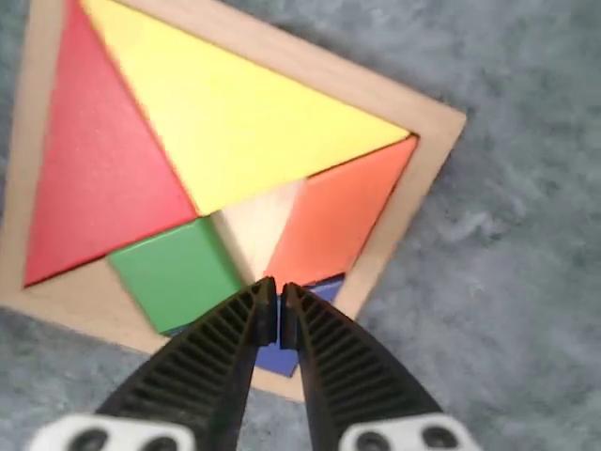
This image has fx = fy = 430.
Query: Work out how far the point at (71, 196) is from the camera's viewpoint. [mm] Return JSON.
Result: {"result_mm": 140}
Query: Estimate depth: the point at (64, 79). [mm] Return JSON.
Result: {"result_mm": 126}
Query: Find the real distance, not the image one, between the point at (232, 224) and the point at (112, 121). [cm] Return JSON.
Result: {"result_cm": 5.0}
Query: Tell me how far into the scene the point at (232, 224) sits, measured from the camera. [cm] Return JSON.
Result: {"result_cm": 14.9}
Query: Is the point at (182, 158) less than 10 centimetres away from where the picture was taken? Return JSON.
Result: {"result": false}
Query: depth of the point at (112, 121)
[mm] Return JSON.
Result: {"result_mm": 131}
